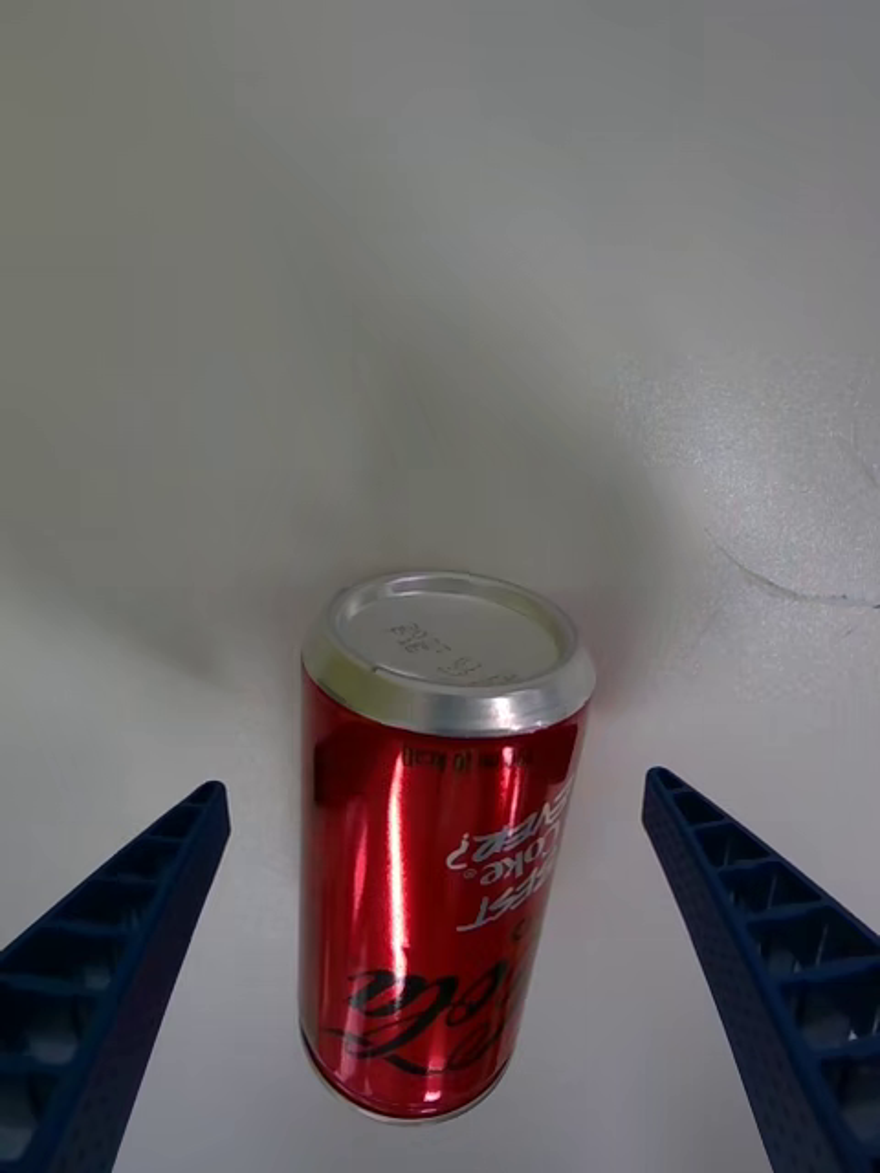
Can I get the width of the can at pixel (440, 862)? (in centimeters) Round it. 5
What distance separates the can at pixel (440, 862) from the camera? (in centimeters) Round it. 11
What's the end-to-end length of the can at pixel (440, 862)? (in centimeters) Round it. 11
